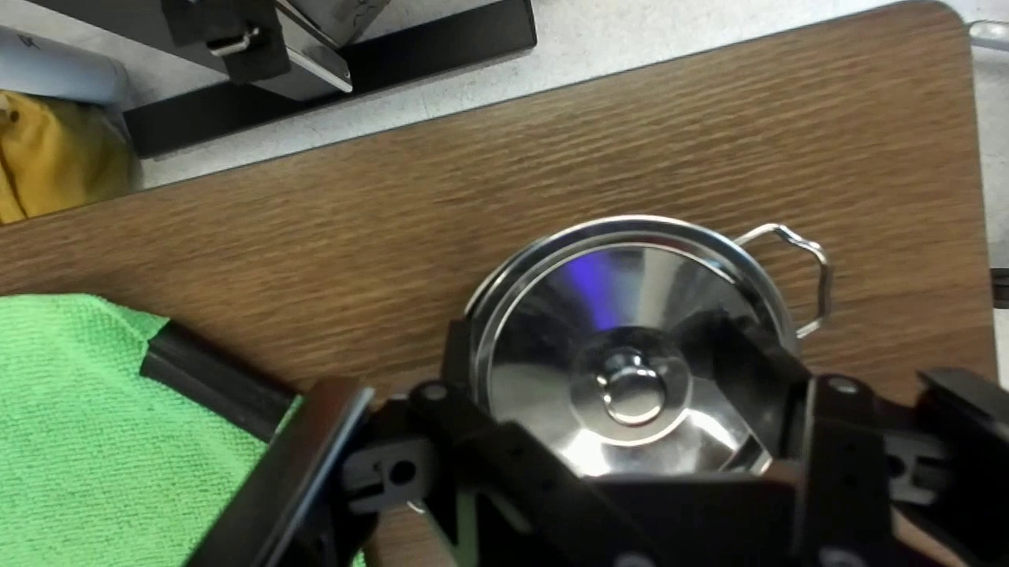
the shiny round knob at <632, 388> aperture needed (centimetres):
2.0
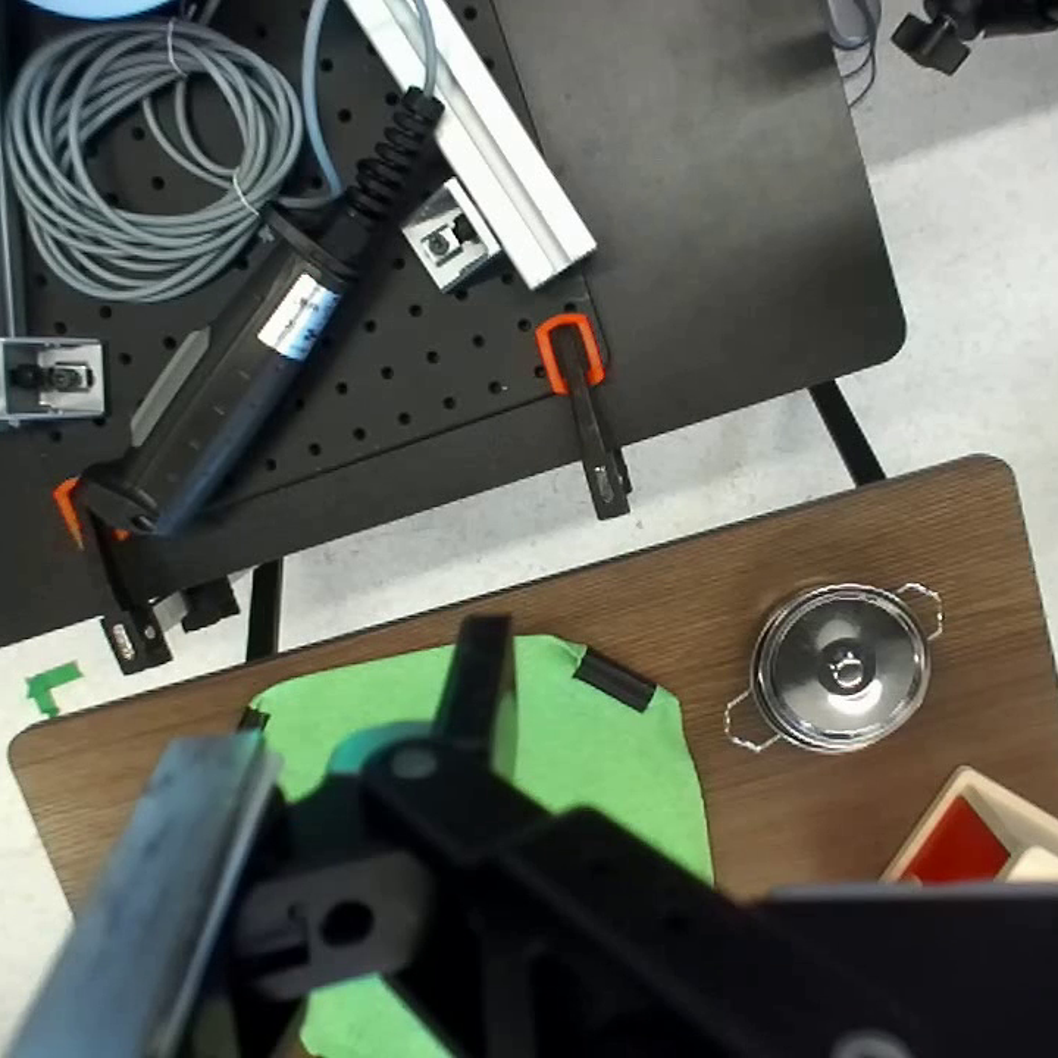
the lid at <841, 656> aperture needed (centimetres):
10.2
